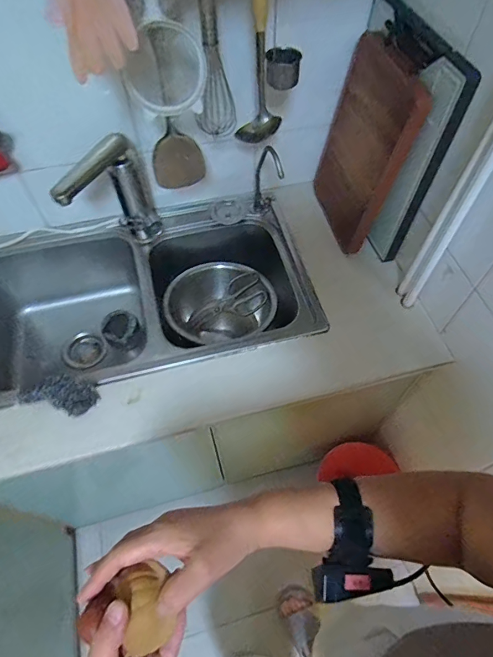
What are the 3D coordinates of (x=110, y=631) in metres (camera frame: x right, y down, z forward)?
(-0.103, 0.232, 0.320)

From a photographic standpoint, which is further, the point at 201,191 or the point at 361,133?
the point at 201,191

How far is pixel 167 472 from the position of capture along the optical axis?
4.718ft

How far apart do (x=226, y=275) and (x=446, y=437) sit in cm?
58.5

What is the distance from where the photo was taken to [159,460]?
1.438 metres

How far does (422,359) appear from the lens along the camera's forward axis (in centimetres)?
82.8

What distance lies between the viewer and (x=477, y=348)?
2.367 feet

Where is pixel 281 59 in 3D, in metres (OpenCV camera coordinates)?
(0.055, -0.415, 0.640)

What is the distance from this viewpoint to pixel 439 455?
862 millimetres

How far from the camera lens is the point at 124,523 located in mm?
1331

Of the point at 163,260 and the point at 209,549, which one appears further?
the point at 163,260

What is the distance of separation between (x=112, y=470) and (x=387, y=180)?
1.173 m

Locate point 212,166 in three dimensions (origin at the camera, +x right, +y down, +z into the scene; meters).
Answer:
(-0.074, -0.353, 0.908)

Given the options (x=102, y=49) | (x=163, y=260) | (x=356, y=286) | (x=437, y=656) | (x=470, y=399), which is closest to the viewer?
(x=437, y=656)

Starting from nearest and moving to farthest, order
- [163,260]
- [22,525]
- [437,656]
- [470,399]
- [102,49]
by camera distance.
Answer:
[437,656] < [102,49] < [470,399] < [163,260] < [22,525]

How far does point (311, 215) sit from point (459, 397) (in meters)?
0.473

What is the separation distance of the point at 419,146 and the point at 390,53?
168 millimetres

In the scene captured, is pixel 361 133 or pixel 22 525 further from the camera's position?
pixel 22 525

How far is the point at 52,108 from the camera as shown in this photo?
0.771 meters

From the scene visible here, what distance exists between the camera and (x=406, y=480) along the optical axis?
38.7cm

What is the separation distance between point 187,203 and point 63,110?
0.294 meters

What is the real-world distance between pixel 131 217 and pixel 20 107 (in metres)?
0.259

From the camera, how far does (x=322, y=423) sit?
1.254 metres
